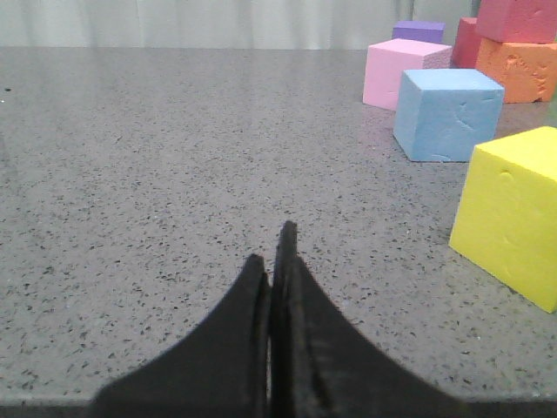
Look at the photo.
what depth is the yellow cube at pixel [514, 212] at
About 20.1 centimetres
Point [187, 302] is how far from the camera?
About 20.2 centimetres
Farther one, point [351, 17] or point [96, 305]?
Point [351, 17]
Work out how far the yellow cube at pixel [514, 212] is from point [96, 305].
About 20.0 centimetres
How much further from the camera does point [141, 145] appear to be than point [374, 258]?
About 13.1 centimetres
